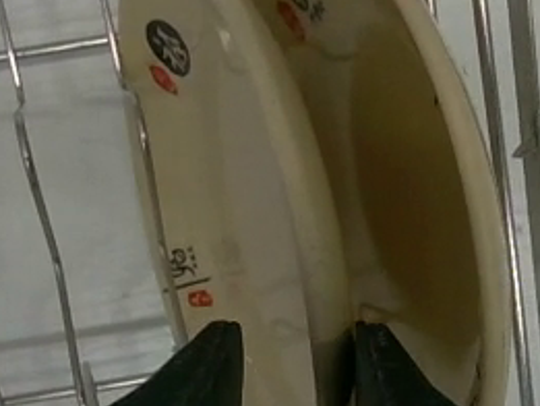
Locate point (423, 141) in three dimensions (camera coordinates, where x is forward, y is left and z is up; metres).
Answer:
(0.159, -0.030, 0.012)

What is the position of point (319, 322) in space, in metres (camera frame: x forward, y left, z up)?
(0.143, -0.009, -0.021)

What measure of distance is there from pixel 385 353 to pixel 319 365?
0.087 ft

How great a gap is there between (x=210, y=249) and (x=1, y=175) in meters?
0.10

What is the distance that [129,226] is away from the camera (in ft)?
0.91

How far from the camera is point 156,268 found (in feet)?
0.88

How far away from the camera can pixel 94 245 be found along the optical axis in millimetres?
280

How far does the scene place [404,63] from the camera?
0.16 m

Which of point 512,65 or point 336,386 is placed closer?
point 336,386

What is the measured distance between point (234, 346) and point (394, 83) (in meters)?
0.06

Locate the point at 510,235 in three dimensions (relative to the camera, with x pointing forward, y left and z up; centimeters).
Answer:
(27.4, -8.3, -1.1)

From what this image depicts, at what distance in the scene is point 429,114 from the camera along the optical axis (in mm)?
155

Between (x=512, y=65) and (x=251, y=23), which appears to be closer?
(x=251, y=23)

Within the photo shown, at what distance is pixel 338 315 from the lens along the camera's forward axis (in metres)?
0.14

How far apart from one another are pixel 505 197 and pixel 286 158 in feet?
0.49

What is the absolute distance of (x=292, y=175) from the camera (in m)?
0.15

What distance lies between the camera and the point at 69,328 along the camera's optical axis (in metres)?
0.28

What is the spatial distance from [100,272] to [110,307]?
0.51 inches

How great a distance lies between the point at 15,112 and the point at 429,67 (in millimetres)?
164

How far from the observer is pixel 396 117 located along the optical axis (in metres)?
0.17
